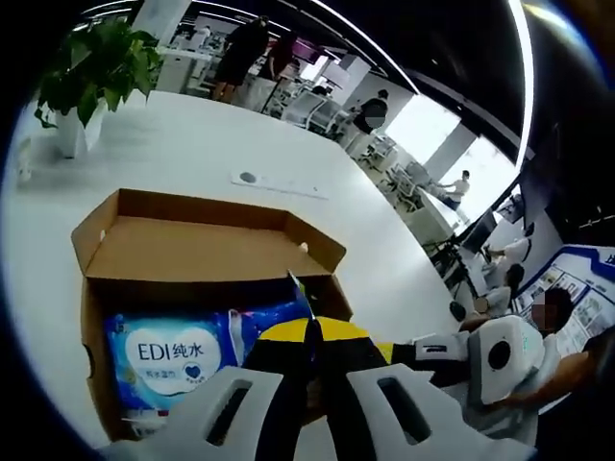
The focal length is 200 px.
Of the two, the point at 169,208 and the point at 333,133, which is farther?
the point at 333,133

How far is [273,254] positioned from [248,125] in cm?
63.1

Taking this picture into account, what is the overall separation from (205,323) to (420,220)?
2.56m

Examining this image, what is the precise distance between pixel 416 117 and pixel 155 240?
6.21m

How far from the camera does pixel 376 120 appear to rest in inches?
115.97

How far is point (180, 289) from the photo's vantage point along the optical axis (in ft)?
0.51

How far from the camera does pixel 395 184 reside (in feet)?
12.05

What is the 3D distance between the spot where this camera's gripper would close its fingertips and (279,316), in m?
0.11

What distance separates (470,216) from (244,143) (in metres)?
4.91

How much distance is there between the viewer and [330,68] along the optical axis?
285.6cm

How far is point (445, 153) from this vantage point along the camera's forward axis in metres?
4.16

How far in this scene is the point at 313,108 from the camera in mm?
2382

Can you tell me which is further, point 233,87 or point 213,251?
point 233,87

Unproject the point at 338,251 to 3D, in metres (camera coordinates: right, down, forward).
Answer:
(0.033, 0.031, 0.275)

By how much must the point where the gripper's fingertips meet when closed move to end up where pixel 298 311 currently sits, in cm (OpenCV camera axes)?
(-1.7, 4.9, 10.4)

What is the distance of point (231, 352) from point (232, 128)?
2.207 feet

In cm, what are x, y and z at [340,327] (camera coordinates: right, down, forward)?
(1.3, 5.0, 9.4)

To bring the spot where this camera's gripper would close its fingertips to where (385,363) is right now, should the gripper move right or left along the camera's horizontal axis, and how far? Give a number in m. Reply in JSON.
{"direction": "right", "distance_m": 0.028}

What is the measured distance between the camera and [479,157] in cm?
350.3

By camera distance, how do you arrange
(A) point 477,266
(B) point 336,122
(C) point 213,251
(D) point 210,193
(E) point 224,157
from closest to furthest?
(C) point 213,251
(D) point 210,193
(E) point 224,157
(A) point 477,266
(B) point 336,122

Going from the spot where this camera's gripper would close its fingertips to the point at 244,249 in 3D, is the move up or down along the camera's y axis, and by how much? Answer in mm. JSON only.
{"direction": "up", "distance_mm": 23}

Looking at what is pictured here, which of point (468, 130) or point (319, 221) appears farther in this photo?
point (468, 130)

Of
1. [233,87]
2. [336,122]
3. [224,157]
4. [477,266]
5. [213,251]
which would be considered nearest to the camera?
[213,251]

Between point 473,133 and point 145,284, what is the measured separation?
5.94 metres

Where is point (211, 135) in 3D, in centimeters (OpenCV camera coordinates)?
(-30.5, -27.4, 50.3)

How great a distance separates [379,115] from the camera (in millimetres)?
2916

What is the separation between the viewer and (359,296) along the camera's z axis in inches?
15.55
